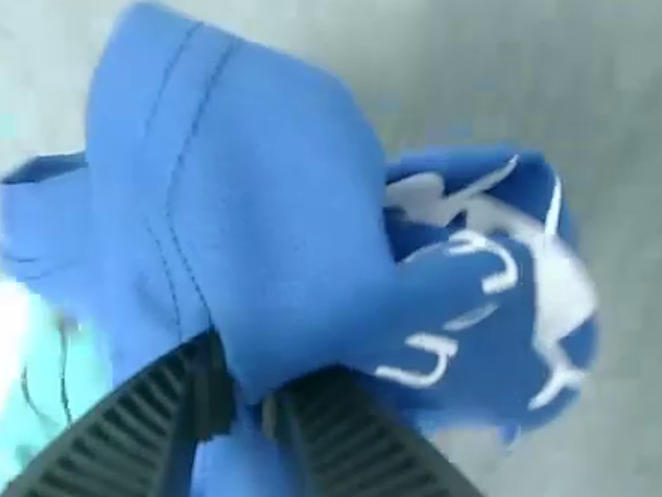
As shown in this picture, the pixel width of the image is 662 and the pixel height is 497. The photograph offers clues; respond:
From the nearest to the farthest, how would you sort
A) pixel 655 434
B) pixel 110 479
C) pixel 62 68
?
pixel 110 479
pixel 655 434
pixel 62 68

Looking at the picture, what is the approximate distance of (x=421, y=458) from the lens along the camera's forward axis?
0.097 metres

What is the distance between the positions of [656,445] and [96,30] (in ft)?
1.161

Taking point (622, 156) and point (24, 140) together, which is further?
point (24, 140)

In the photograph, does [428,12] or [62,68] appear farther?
[62,68]

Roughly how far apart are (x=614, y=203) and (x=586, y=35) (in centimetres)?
7.7

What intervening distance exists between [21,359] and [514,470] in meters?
0.235

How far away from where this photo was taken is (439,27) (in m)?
0.331

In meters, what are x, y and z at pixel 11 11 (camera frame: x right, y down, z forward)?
(-0.200, -0.149, 0.410)

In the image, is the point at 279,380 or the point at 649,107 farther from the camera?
the point at 649,107

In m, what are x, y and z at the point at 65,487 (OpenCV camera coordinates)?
(-0.035, 0.031, 0.088)

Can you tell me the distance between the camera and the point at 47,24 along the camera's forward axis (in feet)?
1.313

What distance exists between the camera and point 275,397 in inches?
4.73

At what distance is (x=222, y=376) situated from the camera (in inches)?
4.74

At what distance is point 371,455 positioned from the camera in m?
0.099

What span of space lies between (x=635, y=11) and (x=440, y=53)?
0.276ft

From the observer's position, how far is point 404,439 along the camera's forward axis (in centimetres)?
10.2

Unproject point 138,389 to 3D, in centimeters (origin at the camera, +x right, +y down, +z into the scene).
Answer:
(-3.2, 2.3, 11.0)

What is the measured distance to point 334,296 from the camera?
0.393ft

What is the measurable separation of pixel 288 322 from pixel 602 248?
21.9 centimetres

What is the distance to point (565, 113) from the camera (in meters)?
0.311

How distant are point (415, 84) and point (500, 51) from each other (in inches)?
1.62

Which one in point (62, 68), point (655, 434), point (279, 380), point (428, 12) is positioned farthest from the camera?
point (62, 68)
